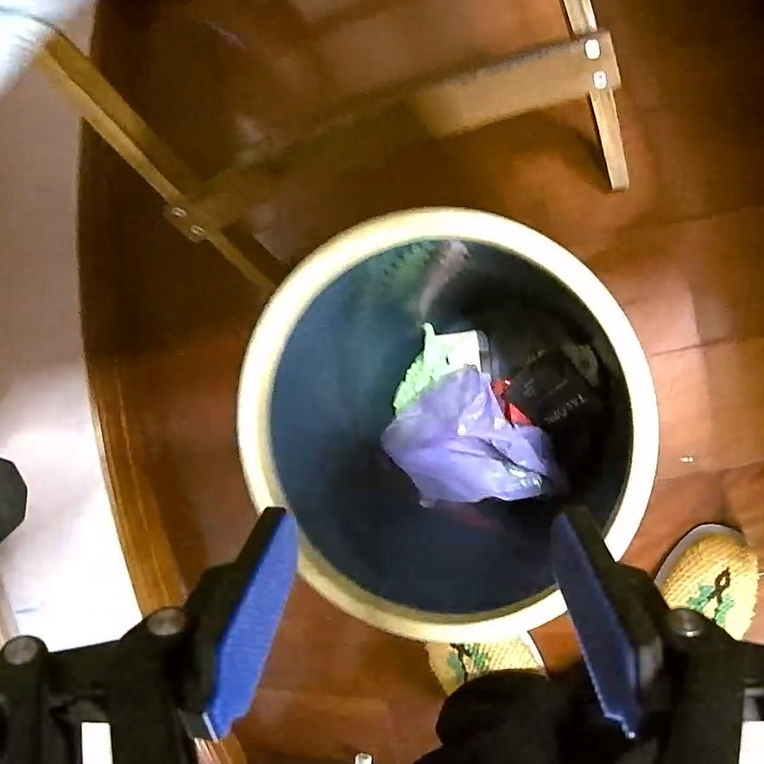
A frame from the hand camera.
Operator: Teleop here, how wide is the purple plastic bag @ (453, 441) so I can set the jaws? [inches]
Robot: I'd say 3.7 in.
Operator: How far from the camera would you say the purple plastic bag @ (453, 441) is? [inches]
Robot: Its depth is about 16.3 in.
